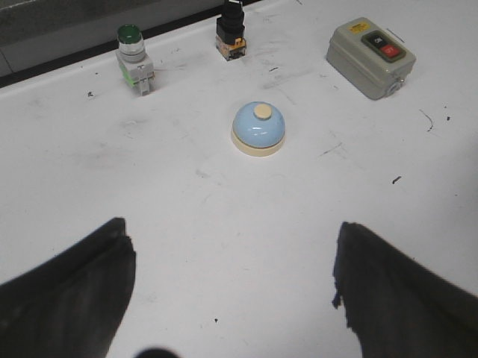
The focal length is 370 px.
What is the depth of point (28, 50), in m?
0.431
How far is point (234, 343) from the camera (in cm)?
31.0
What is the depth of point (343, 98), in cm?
47.5
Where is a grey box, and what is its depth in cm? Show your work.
Location: (377, 70)
Opposite edges: (334, 31), (402, 84)
Span in the image = √((402 - 334)² + (84 - 31)²) = 86 px
Physical span ≈ 10.9 cm
Distance = focal length × physical span / span in the image = 370 × 10.9 / 86 = 46.9 cm
